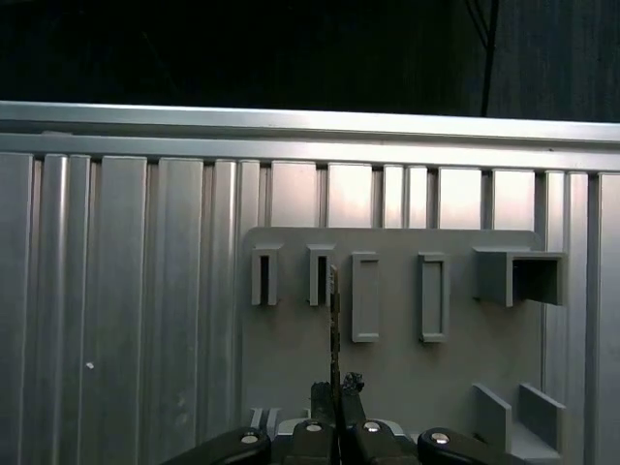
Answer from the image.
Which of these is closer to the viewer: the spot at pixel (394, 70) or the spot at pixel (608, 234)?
spot at pixel (608, 234)

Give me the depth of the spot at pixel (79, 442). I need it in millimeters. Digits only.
262

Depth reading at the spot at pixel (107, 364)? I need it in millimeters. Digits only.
262

